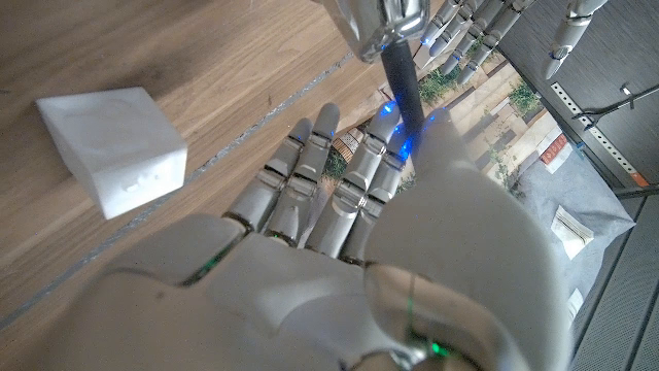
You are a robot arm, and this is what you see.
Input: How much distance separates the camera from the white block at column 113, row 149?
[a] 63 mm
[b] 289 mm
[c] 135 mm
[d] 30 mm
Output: [c]
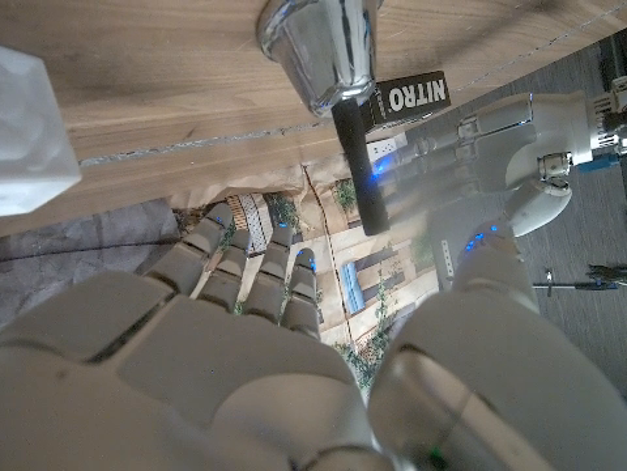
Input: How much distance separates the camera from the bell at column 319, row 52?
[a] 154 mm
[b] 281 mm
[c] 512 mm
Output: [a]
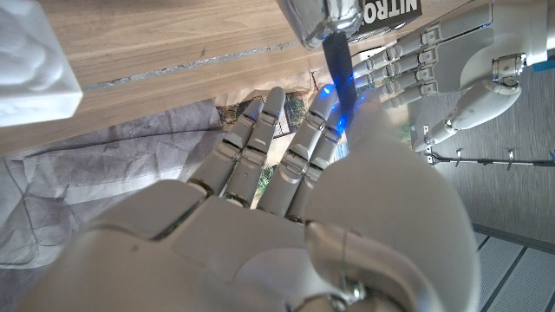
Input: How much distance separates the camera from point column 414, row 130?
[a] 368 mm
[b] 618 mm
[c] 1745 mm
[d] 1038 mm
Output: [c]
